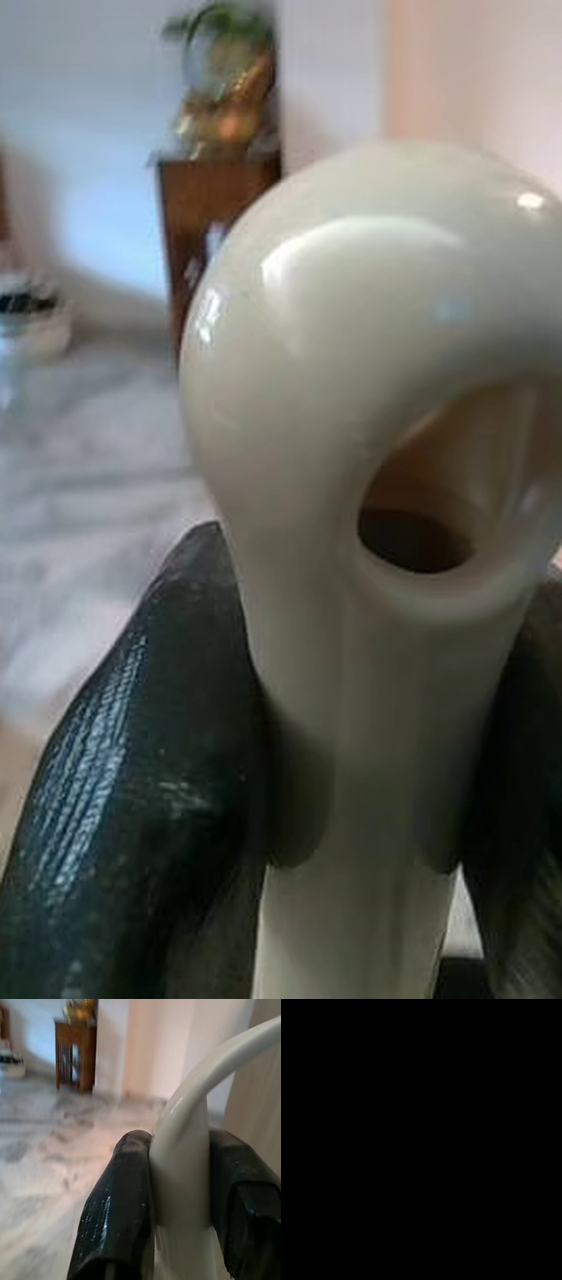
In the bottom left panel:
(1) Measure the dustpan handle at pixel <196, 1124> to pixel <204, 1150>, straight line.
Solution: approximately 8 millimeters
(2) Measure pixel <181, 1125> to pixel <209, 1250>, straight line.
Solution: approximately 45 millimeters
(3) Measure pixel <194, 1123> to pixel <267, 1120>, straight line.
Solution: approximately 482 millimeters
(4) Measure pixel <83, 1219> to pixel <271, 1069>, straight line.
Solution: approximately 486 millimeters
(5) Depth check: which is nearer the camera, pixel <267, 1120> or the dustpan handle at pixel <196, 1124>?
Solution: the dustpan handle at pixel <196, 1124>
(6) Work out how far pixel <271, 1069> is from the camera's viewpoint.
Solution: approximately 459 millimeters
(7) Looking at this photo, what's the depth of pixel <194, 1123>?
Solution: approximately 69 millimeters
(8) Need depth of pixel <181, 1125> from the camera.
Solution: approximately 68 millimeters
